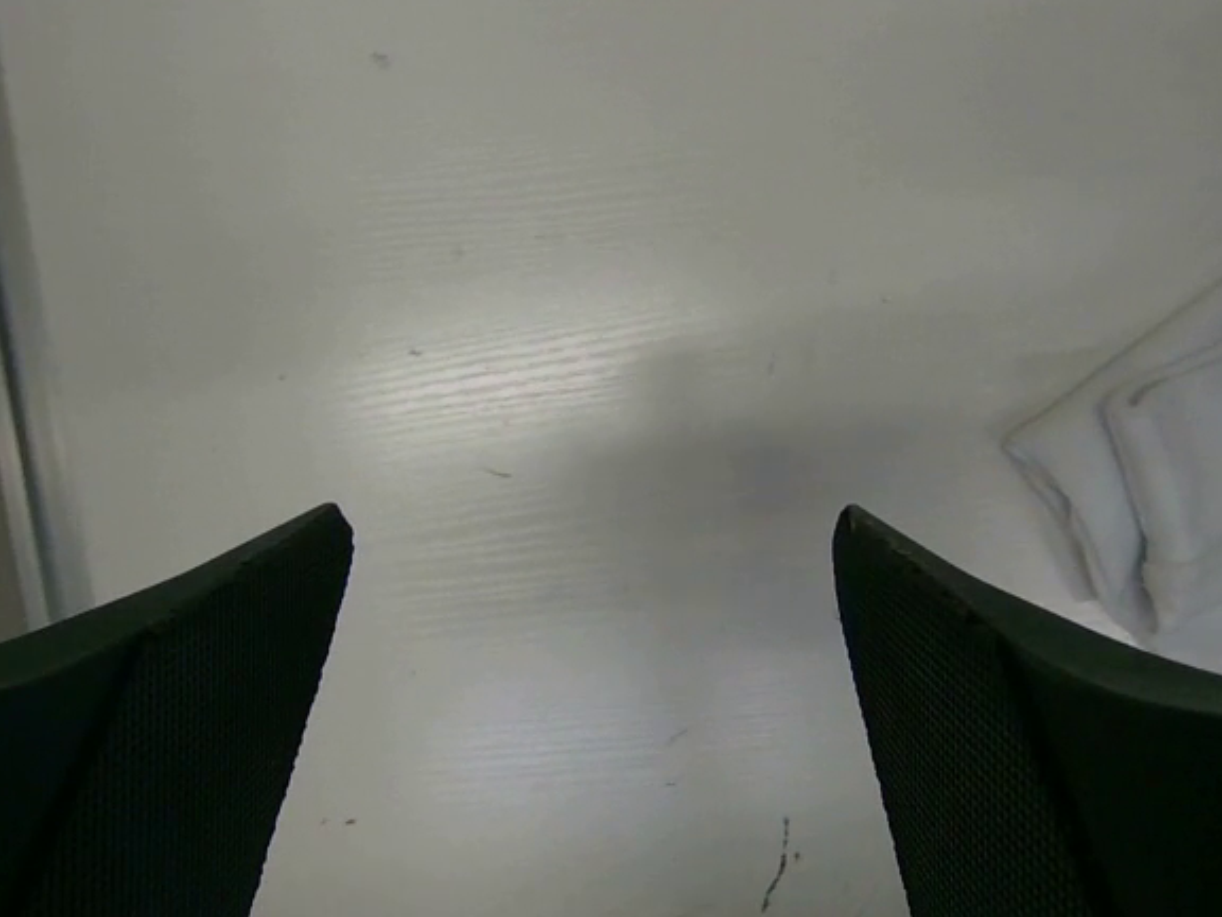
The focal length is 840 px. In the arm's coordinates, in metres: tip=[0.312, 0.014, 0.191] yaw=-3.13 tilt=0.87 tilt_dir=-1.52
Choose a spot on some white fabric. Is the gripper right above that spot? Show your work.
White fabric: pixel (1206, 429)
Spot straight below the gripper: (624, 459)
Gap right in the image: about 0.224 m
Gap up in the image: about 0.014 m
Image right, in the arm's axes = (cos(yaw), sin(yaw)) = (cos(-3.13), sin(-3.13)) = (-1.000, -0.012)
Image up, in the arm's axes = (-sin(yaw), cos(yaw)) = (0.012, -1.000)
Move = gap right * image right + gap up * image up = 0.224 * (-1.000, -0.012) + 0.014 * (0.012, -1.000) = (-0.224, -0.017) m
Goal = tip + move = (0.312, 0.014) + (-0.224, -0.017) = (0.088, -0.003) m
Distance to move = sqrt((-0.224)^2 + (-0.017)^2) = 0.225 m
Lined up (within 0.02 m)? 0.225 >= 0.02, so no
